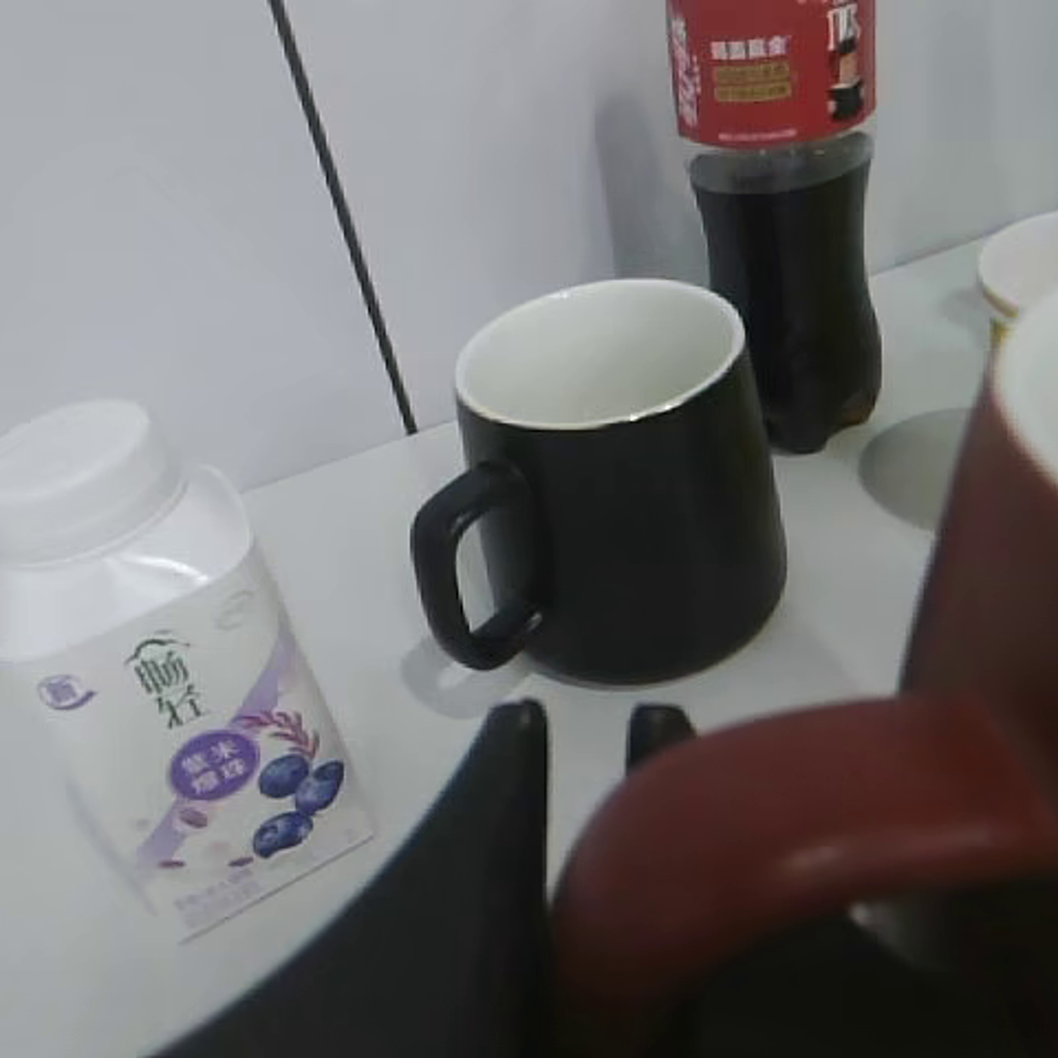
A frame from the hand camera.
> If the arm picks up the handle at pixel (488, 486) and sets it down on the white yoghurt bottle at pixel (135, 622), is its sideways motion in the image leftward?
yes
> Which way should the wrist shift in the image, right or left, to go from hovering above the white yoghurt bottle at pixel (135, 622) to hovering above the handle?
right
